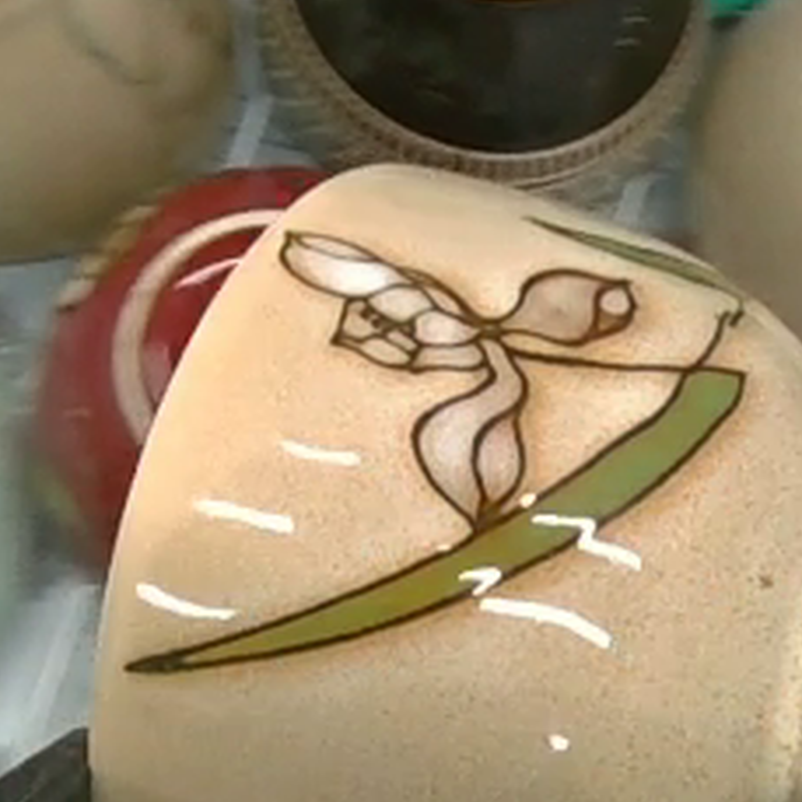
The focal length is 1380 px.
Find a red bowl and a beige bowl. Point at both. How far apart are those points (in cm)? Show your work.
Red bowl: pixel (134, 306), depth: about 26.2 cm
Beige bowl: pixel (499, 590), depth: about 12.5 cm
Difference in the image plane: about 8.6 cm
Depth difference = 26.2 - 12.5 = 13.7 cm
Straight-line distance = sqrt(difference in the image plane^2 + depth difference^2) = sqrt(8.6^2 + 13.7^2) = 16.2 cm
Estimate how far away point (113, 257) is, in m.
0.274
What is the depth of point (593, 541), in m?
0.127
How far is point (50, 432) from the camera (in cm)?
28.0
